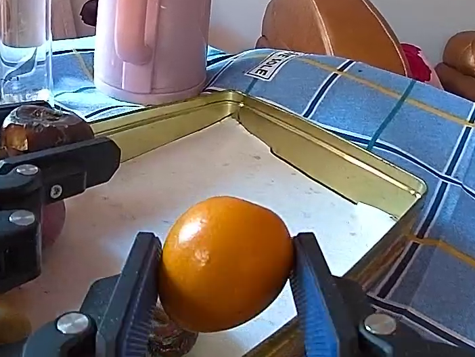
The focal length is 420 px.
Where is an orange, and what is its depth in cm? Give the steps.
Pixel: (226, 263)
Endpoints: (162, 257), (290, 275)
Size in pixels = √((290 − 162)² + (275 − 257)²) = 129 px
Physical size ≈ 3.4 cm
Depth = focal length × physical size ÷ size in pixels = 420 × 3.4 ÷ 129 = 11.1 cm
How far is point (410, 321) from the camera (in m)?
0.210
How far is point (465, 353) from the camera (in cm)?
6.5
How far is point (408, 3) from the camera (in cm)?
235.2
